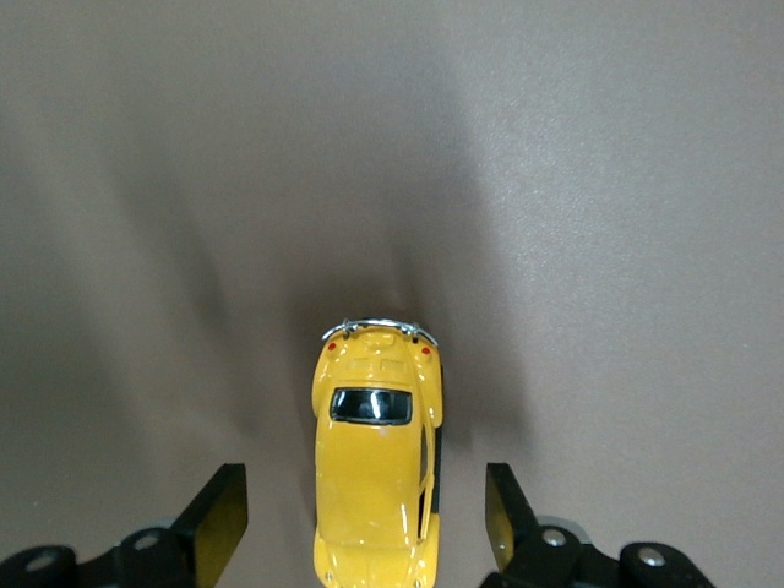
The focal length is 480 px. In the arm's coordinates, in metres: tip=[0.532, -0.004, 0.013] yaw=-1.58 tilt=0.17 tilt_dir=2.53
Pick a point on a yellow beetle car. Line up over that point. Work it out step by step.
Yellow beetle car: pixel (376, 380)
Going straight down, the gripper lands at: (366, 478)
Error right in the image: about 0.006 m
Error up in the image: about 0.038 m
Image right, in the arm's axes = (cos(yaw), sin(yaw)) = (cos(-1.58), sin(-1.58)) = (-0.009, -1.000)
Image up, in the arm's axes = (-sin(yaw), cos(yaw)) = (1.000, -0.009)
Move = error right * image right + error up * image up = 0.006 * (-0.009, -1.000) + 0.038 * (1.000, -0.009) = (0.038, -0.006) m
New position = tip + move = (0.532, -0.004) + (0.038, -0.006) = (0.570, -0.010) m
Distance to move = sqrt(0.038^2 + (-0.006)^2) = 0.038 m
Lined up to begin with (within 0.02 m)? 0.038 >= 0.02, so no
